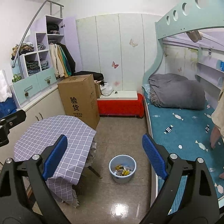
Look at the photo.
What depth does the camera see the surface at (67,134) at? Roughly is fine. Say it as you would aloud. sixty-two centimetres
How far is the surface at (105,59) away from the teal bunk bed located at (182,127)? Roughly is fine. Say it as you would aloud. one hundred sixty-one centimetres
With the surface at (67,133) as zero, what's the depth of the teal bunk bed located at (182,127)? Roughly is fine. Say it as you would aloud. thirty-three centimetres
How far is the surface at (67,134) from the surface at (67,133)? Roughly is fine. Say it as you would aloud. one centimetre
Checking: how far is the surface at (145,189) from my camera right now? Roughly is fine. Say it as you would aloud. eighty-four centimetres
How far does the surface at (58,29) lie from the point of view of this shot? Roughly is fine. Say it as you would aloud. one hundred thirty-two centimetres
